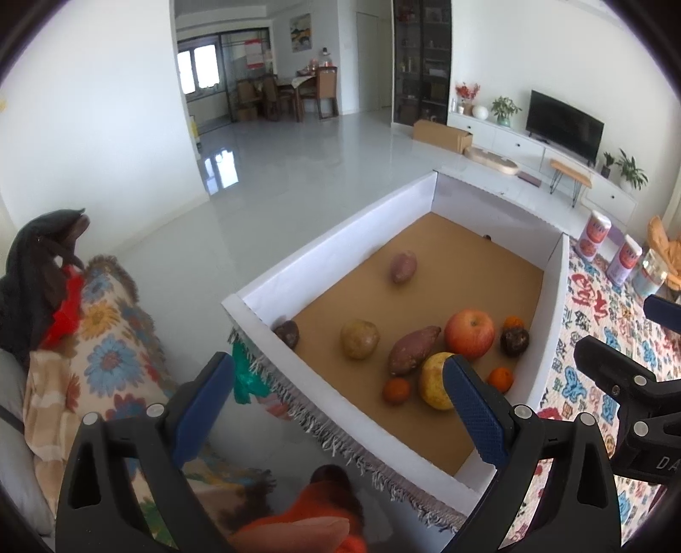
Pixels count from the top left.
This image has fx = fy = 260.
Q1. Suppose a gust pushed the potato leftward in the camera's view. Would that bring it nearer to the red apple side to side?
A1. no

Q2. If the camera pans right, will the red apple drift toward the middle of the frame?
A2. yes

